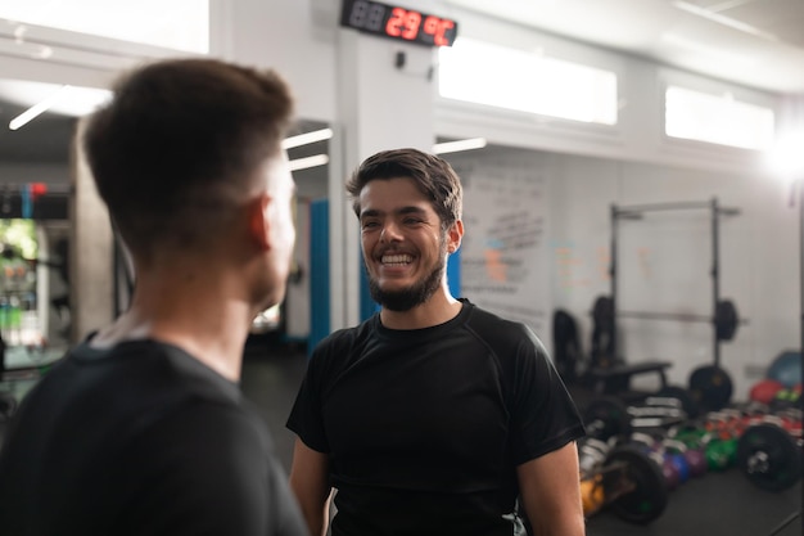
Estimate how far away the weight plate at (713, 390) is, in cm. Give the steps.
Edge pixels: (710, 364), (710, 410)
Physical size ≈ 30.5 cm
Size in pixels = 410 − 364 = 46 px
Focal length ≈ 670 px
Distance from the camera = focal length × physical size / size in pixels = 670 × 30.5 / 46 = 444.2 cm
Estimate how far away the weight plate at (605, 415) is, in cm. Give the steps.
Edge pixels: (584, 418), (631, 418)
Physical size ≈ 24.9 cm
Size in pixels = 631 − 584 = 47 px
Distance from the camera = focal length × physical size / size in pixels = 670 × 24.9 / 47 = 355.0 cm
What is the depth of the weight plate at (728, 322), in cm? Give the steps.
Edge pixels: (726, 299), (726, 340)
Physical size ≈ 28.3 cm
Size in pixels = 340 − 299 = 41 px
Distance from the camera = focal length × physical size / size in pixels = 670 × 28.3 / 41 = 462.5 cm
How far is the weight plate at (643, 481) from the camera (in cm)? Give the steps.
Edge pixels: (635, 446), (635, 523)
Physical size ≈ 31.5 cm
Size in pixels = 523 − 446 = 77 px
Distance from the camera = focal length × physical size / size in pixels = 670 × 31.5 / 77 = 274.1 cm
